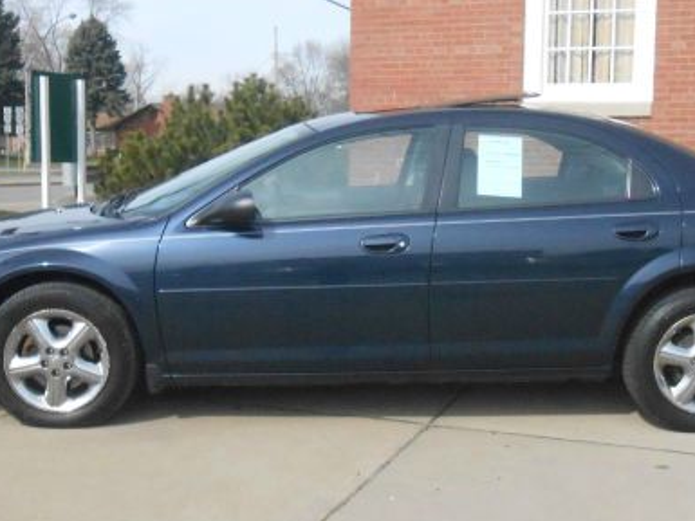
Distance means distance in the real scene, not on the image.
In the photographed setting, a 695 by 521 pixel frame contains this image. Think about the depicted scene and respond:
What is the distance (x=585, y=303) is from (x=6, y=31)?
207 feet

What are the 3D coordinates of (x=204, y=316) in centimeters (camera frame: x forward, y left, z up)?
(510, 68, -27)

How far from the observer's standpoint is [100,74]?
7530 centimetres

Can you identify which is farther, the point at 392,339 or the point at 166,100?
the point at 166,100

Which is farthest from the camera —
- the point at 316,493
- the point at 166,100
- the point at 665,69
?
the point at 166,100

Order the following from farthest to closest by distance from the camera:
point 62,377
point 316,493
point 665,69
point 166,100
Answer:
point 166,100, point 665,69, point 62,377, point 316,493

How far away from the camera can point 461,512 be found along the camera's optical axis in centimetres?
419

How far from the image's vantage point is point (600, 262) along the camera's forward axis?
5054 millimetres

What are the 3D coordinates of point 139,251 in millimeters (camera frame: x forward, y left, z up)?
(5122, 987, 43)

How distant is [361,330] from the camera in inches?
201

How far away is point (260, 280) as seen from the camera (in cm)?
507

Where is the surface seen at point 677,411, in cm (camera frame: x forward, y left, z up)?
(511, -158, -72)

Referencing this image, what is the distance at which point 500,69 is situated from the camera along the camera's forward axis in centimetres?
1042

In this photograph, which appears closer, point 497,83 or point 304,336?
point 304,336

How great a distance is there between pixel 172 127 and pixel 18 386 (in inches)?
300

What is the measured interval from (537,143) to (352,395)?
169 centimetres

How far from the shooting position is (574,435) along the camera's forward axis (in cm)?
513

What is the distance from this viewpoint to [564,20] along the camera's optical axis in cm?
1036

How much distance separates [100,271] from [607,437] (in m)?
2.54

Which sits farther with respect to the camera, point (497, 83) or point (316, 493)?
point (497, 83)

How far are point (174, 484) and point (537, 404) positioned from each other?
2075 mm

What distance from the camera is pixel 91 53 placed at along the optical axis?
75515mm

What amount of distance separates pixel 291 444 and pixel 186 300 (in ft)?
2.76
